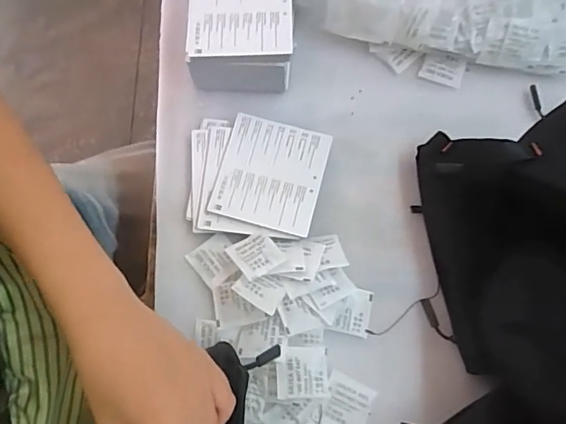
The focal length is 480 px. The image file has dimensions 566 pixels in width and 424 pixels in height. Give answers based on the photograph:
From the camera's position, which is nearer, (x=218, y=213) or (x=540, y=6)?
(x=218, y=213)

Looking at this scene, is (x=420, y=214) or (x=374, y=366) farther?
(x=420, y=214)

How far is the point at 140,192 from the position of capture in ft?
1.679

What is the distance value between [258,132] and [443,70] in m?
0.194

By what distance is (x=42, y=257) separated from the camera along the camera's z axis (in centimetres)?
30.1

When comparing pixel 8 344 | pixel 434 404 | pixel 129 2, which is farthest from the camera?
pixel 129 2

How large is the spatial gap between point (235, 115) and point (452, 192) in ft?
0.663

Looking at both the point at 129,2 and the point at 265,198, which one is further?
the point at 129,2

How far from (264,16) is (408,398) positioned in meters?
0.346

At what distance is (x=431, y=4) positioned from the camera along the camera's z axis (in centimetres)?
46.9

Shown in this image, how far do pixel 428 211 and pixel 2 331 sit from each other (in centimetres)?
35.6

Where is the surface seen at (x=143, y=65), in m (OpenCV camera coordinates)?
(-0.420, -0.438, 1.419)

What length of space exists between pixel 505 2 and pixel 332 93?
0.577 feet

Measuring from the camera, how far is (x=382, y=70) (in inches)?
19.48

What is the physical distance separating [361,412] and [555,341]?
0.148 meters

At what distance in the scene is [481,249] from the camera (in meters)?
0.407

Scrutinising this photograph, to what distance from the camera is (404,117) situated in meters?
0.478

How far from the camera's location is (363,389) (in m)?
0.395

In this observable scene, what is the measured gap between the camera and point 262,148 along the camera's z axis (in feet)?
1.448

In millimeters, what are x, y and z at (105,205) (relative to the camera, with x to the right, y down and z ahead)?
(-187, -7, 488)

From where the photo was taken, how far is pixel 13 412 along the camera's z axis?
0.318 metres

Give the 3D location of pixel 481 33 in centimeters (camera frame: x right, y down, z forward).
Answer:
(18.4, -16.8, 48.2)

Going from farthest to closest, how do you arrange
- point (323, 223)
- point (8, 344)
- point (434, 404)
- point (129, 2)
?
1. point (129, 2)
2. point (323, 223)
3. point (434, 404)
4. point (8, 344)
